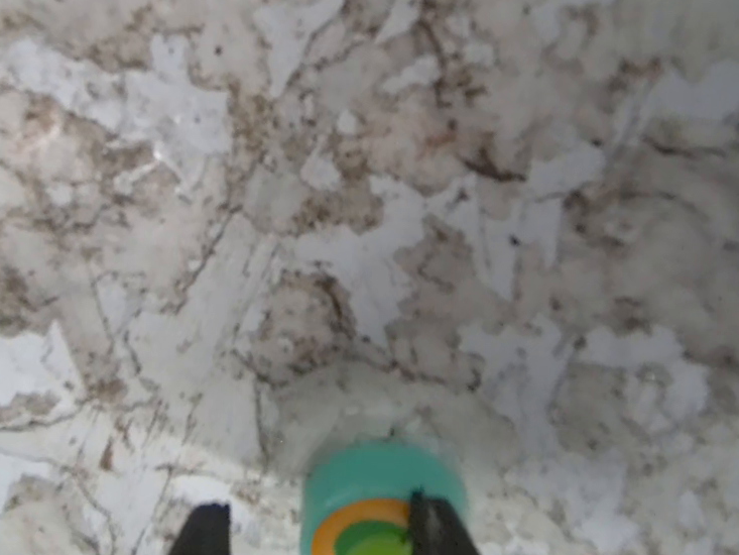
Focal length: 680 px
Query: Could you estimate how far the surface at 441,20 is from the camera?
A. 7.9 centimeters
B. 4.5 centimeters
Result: A
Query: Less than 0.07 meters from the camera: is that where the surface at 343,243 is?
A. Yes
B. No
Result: B
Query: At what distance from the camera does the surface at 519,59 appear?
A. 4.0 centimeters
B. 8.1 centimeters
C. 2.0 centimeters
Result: B
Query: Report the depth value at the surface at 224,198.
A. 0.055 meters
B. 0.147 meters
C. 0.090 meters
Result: C
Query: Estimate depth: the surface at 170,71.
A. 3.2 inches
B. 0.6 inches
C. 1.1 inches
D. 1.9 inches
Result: A
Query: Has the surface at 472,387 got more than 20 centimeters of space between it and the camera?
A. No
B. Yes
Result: A
